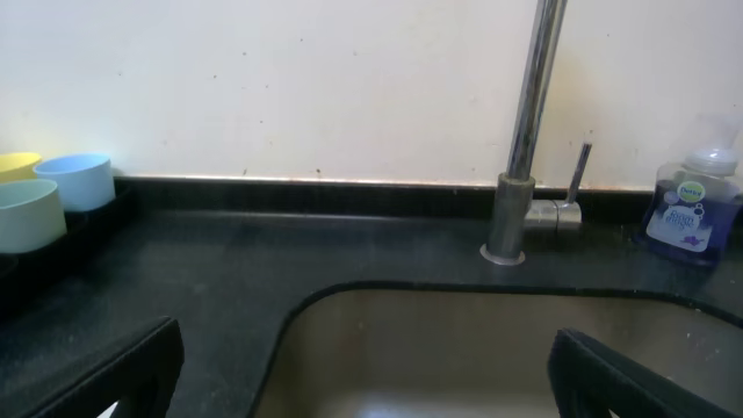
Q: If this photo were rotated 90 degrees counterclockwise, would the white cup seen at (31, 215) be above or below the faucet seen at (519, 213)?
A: Below
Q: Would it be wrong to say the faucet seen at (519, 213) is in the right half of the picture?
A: No
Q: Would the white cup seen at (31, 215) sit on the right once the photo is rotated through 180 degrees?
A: Yes
